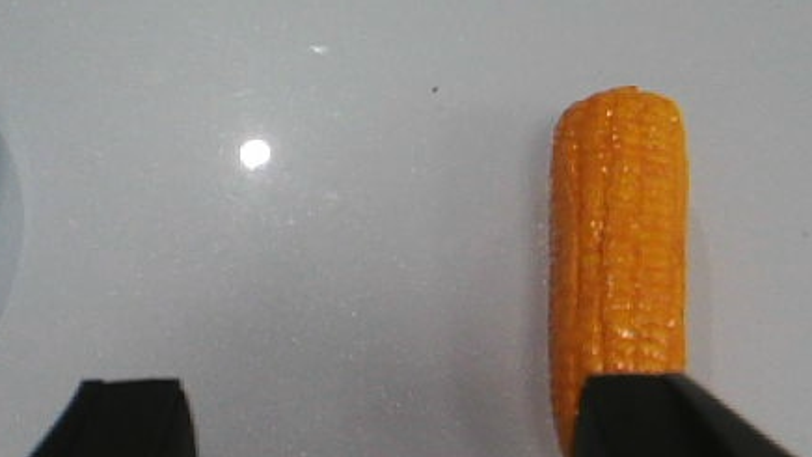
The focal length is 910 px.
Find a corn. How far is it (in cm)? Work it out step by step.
Pixel: (621, 250)
Opposite edges: (550, 271), (688, 273)
Apparent size = sqrt((688 - 550)**2 + (273 - 271)**2) = 138 px
Physical size ~ 4.1 cm
Depth = focal length * physical size / apparent size = 910 * 4.1 / 138 = 27.0 cm
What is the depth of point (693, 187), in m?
0.333
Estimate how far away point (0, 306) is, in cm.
33.4
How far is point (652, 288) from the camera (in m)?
0.275
